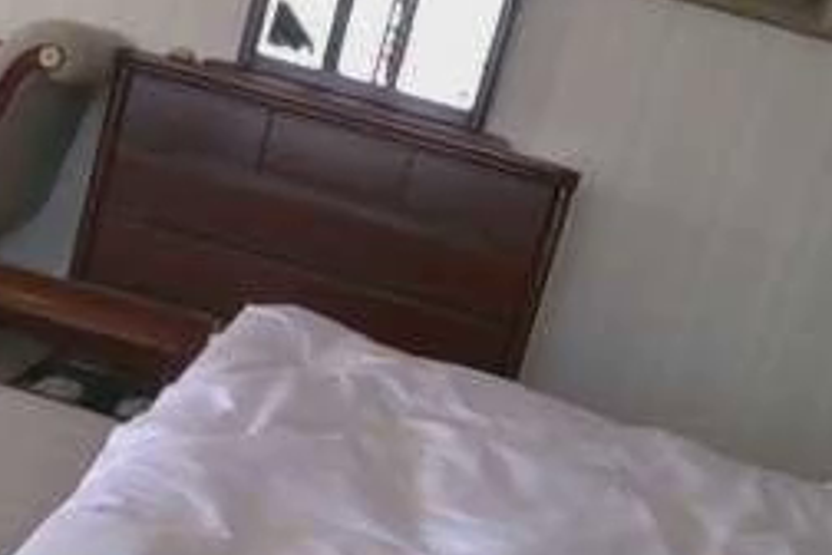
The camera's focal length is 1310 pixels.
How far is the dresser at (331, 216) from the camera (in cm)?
310.5
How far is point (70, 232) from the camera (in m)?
3.454
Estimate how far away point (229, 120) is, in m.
3.064
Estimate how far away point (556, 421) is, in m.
1.539
